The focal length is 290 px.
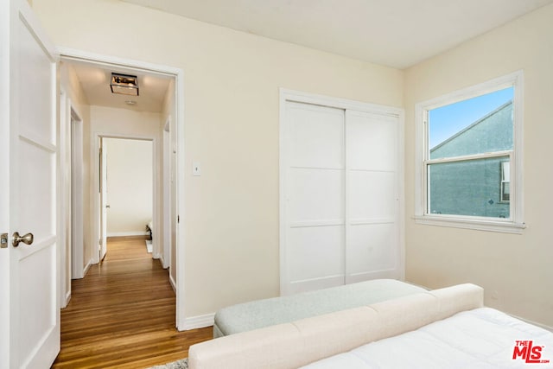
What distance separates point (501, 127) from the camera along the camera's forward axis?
2.72 metres

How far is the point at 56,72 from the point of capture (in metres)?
2.04

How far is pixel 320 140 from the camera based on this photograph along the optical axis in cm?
320

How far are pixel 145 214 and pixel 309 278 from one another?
5786 millimetres

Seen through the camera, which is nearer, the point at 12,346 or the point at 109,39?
the point at 12,346

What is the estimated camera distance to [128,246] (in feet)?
19.8

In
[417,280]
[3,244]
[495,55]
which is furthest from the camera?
[417,280]

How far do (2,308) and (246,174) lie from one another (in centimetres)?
185

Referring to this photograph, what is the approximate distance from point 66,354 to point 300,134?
2659mm

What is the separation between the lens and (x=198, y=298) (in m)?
2.53

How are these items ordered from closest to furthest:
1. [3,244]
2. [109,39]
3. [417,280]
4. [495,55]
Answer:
[3,244]
[109,39]
[495,55]
[417,280]

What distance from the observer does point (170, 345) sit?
2.22 meters

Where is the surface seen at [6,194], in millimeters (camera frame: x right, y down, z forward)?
(-1214, 47, 1315)

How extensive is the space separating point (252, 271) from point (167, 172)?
2.37 metres

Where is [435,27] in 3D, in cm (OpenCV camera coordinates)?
(144, -143, 267)

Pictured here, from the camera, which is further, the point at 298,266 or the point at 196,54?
the point at 298,266

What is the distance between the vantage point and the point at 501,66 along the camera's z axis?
104 inches

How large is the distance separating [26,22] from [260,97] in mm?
1738

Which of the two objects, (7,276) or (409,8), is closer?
(7,276)

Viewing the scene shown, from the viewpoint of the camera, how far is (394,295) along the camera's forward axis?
73.8 inches

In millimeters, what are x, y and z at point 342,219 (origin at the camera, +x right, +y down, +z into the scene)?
(749, 392, 3316)

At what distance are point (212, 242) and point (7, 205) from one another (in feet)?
4.89

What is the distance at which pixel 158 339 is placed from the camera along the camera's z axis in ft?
7.59
